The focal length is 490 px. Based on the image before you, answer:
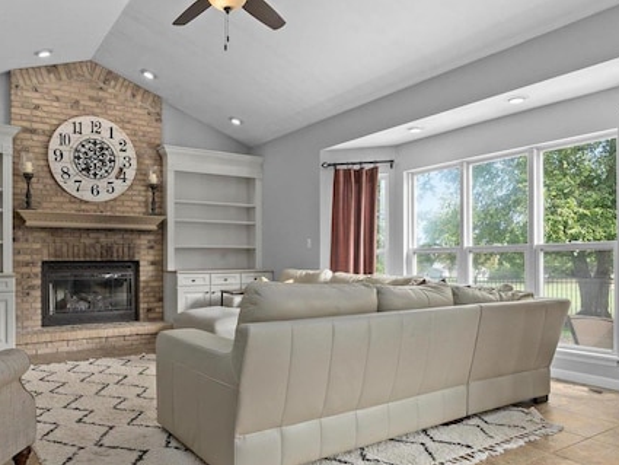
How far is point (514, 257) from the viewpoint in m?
4.89

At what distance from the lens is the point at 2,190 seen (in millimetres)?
5210

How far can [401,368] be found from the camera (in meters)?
2.60

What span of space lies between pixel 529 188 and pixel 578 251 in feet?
2.39

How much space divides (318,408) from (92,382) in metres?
2.43

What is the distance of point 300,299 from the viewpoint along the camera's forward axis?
2329 mm

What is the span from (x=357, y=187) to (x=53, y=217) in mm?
3553

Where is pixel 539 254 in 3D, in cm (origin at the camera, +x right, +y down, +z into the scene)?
(213, 21, 470)

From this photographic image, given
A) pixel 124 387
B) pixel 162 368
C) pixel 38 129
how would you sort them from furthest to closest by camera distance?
pixel 38 129 → pixel 124 387 → pixel 162 368

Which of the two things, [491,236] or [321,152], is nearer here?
[491,236]

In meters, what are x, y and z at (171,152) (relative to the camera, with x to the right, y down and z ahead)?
(-1.83, -1.05, 6.42)

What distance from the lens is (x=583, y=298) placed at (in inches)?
174

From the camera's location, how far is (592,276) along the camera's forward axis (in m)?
4.36

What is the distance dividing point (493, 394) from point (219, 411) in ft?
6.42

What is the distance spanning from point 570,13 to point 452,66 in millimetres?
1027

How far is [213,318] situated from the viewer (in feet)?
14.4

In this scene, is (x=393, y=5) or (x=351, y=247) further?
(x=351, y=247)

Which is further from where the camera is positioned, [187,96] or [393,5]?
[187,96]

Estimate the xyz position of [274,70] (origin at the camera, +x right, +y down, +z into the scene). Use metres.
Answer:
(-0.39, -1.73, 5.36)

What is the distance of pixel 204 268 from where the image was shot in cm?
684

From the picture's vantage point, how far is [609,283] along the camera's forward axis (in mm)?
4248

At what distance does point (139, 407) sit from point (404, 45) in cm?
365

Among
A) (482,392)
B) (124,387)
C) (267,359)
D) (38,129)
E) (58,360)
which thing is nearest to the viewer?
(267,359)
